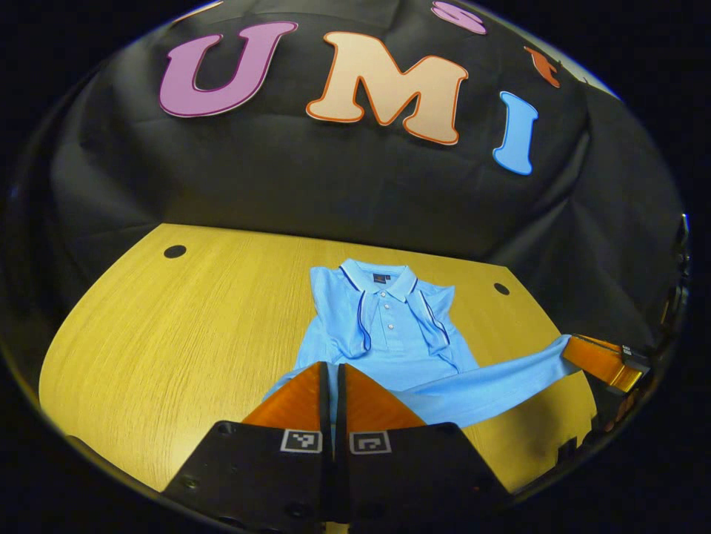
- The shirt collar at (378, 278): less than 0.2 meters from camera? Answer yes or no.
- no
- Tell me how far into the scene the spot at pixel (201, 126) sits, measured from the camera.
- 0.325 meters
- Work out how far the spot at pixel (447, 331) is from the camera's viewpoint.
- 0.368 meters
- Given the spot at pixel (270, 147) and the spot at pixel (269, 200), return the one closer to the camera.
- the spot at pixel (270, 147)
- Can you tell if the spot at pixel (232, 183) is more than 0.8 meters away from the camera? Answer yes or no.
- no
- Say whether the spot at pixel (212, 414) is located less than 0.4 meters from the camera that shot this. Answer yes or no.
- yes
